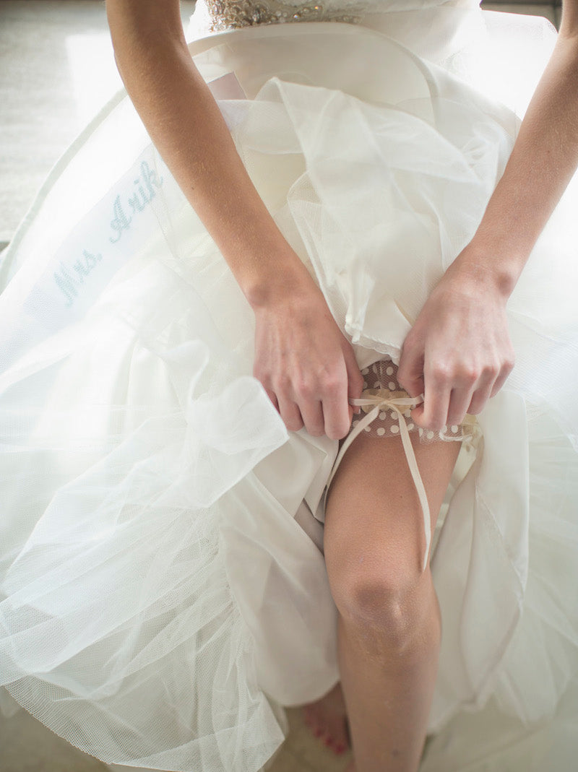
- distance camera to the ivory ribbon near (404, 440): 687mm
